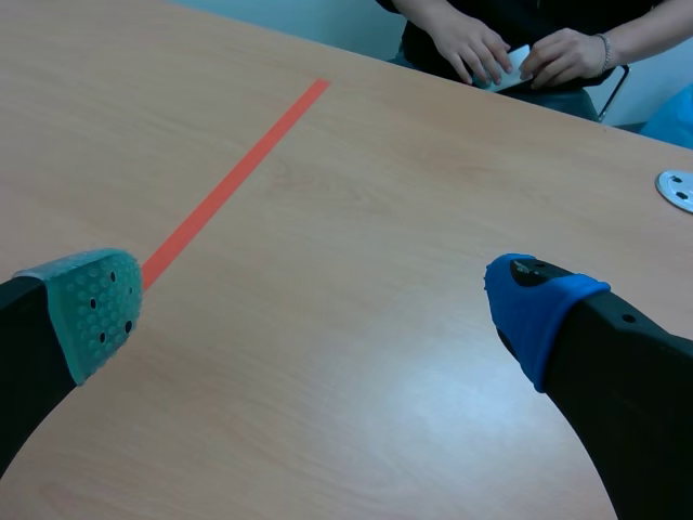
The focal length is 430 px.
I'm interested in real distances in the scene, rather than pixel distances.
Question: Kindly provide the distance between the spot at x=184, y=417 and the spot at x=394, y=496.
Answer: approximately 15.5 centimeters

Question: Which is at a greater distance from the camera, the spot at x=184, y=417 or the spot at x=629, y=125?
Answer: the spot at x=629, y=125

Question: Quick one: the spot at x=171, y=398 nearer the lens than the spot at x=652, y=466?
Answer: no

